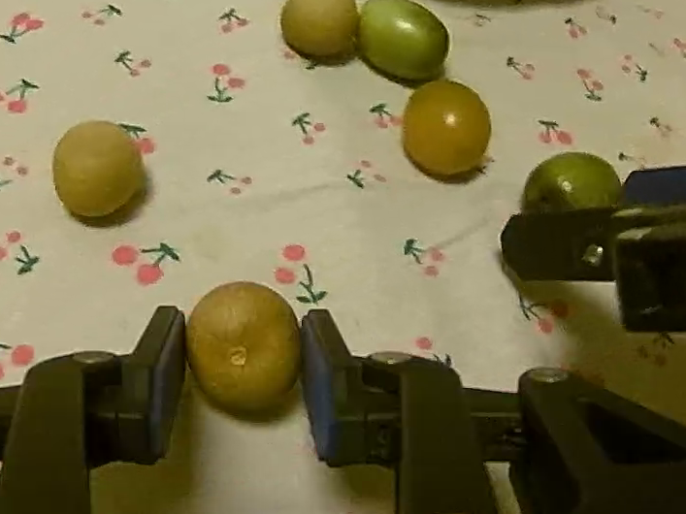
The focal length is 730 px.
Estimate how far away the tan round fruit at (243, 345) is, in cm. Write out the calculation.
True span: about 2.9 cm
Opposite edges: (243, 281), (243, 417)
Span in the image = 417 - 281 = 136 px
Distance from the camera = focal length * true span / span in the image = 730 * 2.9 / 136 = 15.6 cm
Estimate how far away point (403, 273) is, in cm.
19.5
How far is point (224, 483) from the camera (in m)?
0.15
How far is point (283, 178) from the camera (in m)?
0.21
